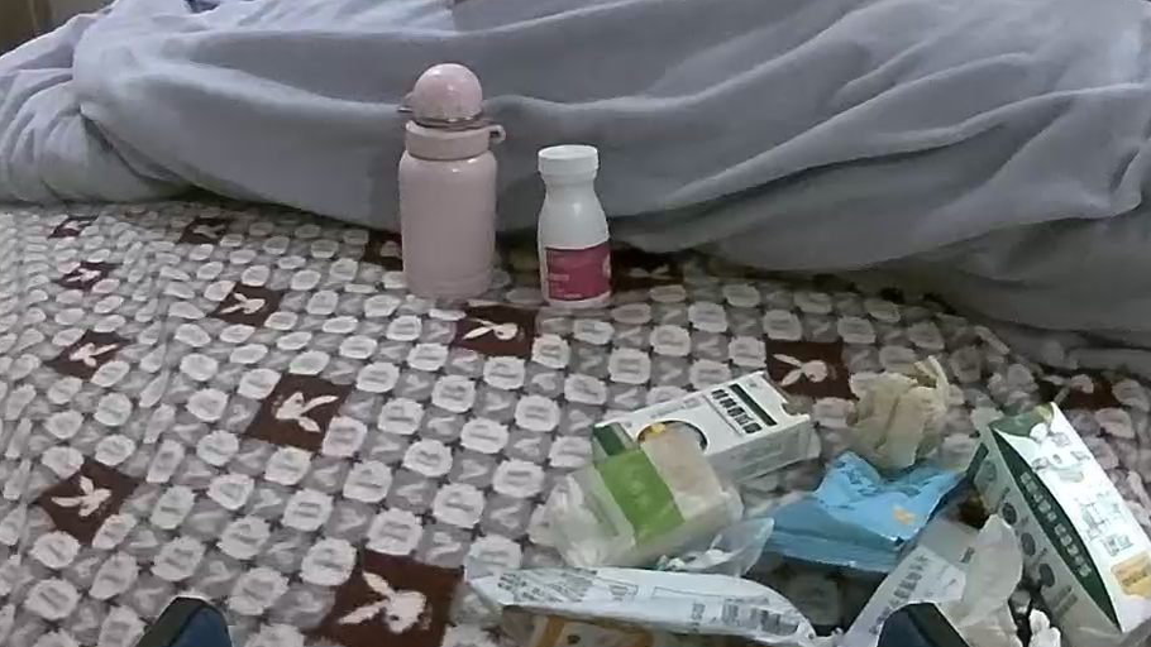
The pink bottle seen at [448, 142] sits 19 inches from the camera.
The vector from the pink bottle seen at [448, 142] to the white pill bottle seen at [574, 244] has a length of 4 inches.
A grasp on the pink bottle seen at [448, 142] requires a jaw opening of about 3 inches.
From where the picture was taken, the white pill bottle seen at [574, 244] is about 20 inches away.
